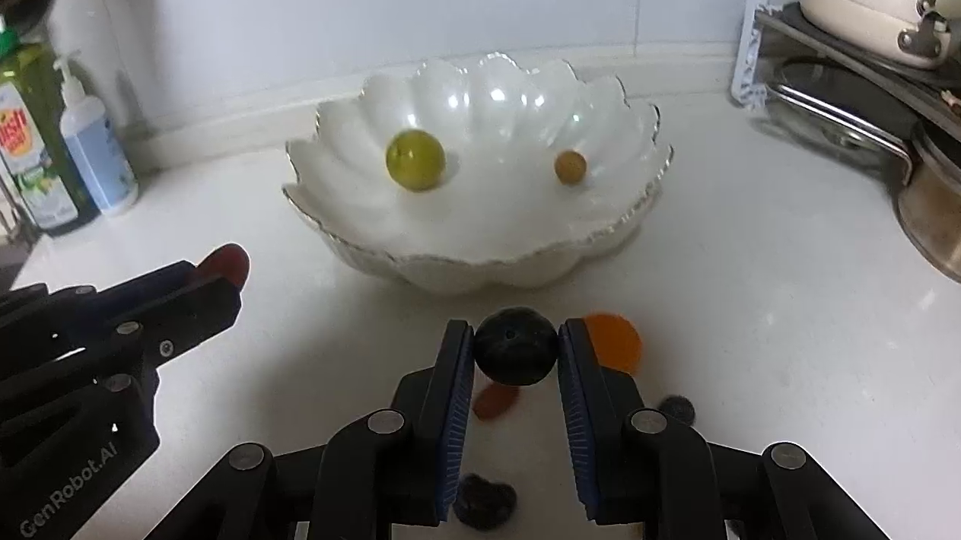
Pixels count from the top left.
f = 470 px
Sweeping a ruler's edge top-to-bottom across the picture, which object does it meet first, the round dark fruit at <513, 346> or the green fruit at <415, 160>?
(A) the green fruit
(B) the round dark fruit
(A) the green fruit
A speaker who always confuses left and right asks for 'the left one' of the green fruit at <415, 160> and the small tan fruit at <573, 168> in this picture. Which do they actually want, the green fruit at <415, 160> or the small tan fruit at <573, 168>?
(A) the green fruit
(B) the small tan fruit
(B) the small tan fruit
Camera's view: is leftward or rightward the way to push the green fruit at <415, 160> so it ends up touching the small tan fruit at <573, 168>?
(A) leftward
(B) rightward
(B) rightward
